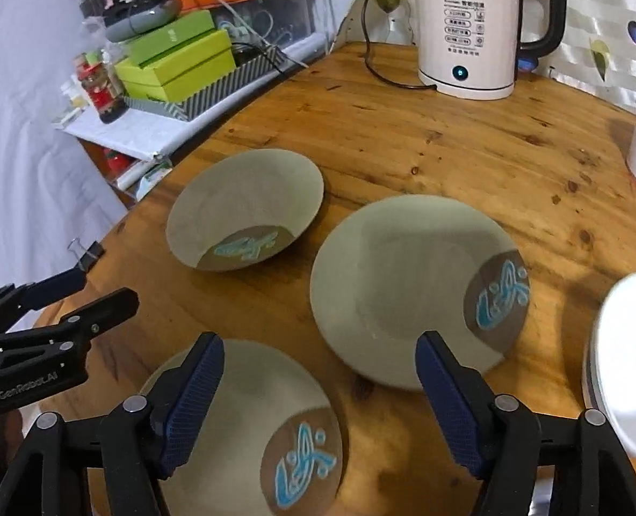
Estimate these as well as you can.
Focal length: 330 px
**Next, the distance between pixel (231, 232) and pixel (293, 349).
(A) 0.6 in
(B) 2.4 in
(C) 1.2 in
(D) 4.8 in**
(D)

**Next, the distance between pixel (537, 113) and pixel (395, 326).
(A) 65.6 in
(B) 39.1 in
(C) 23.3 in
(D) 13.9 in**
(D)

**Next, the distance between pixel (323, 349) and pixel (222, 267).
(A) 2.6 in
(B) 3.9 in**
(B)

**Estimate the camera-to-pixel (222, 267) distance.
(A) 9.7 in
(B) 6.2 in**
(A)

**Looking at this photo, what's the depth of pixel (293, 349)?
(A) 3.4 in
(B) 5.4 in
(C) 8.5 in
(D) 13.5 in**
(C)

